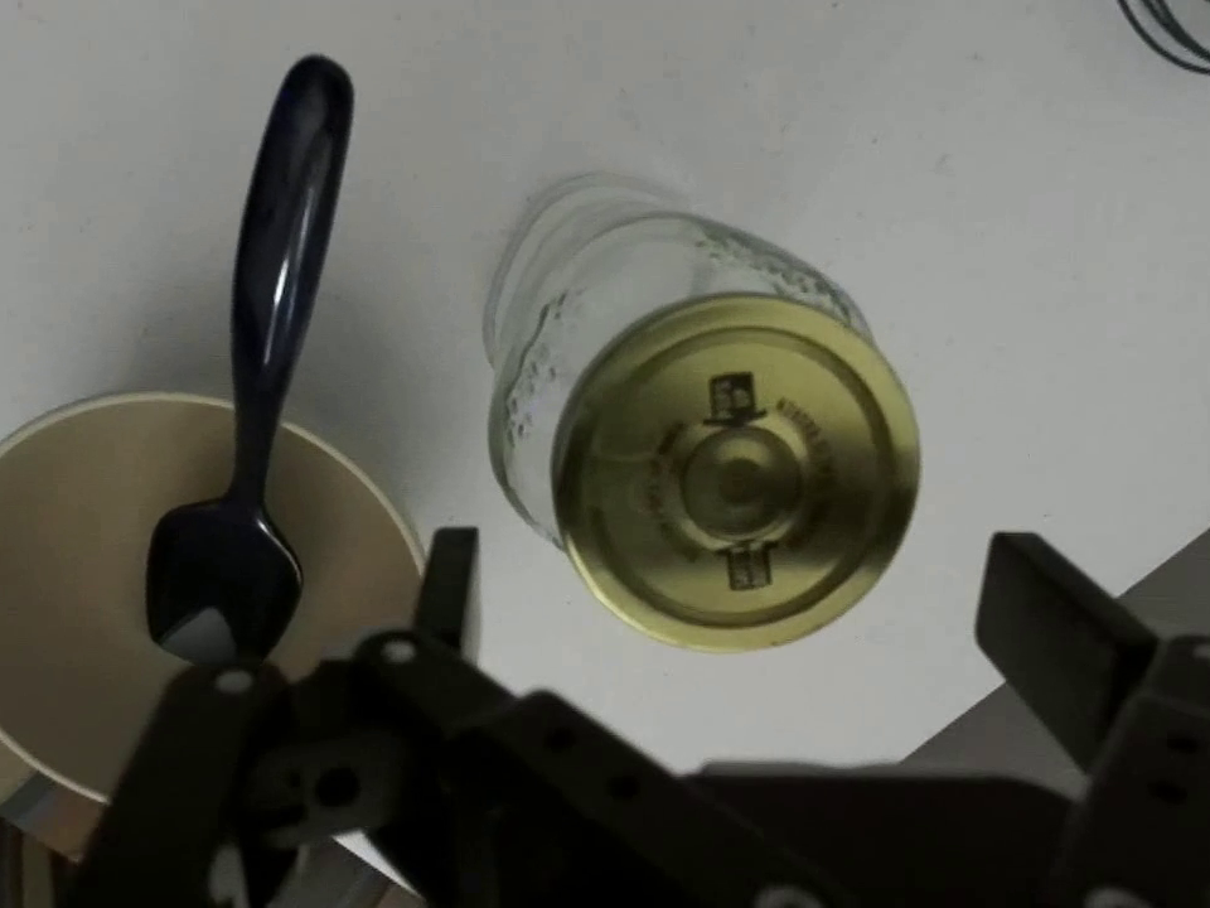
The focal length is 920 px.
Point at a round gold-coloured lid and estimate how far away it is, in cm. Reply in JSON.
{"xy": [739, 439], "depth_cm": 16.0}
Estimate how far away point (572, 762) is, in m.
0.088
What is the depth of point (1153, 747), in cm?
9.1
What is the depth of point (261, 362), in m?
0.217
